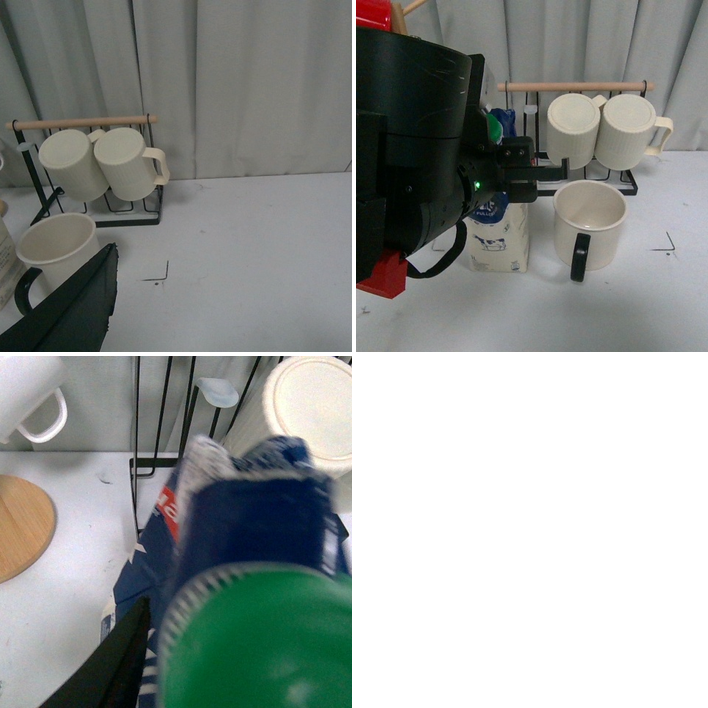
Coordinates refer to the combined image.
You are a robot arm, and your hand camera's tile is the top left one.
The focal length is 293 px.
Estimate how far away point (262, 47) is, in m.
0.48
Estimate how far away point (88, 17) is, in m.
0.43
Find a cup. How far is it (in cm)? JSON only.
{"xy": [55, 246], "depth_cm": 40.7}
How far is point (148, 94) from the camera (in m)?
0.51
